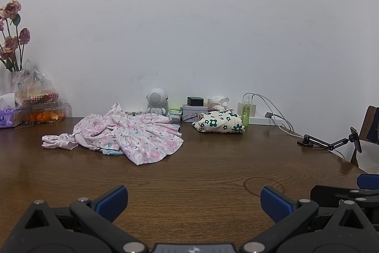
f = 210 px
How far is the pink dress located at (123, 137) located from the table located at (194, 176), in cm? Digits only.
20.9
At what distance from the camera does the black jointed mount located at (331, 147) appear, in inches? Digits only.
23.1
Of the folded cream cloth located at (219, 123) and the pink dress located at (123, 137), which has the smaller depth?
pink dress
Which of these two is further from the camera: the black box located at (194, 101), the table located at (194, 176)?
black box
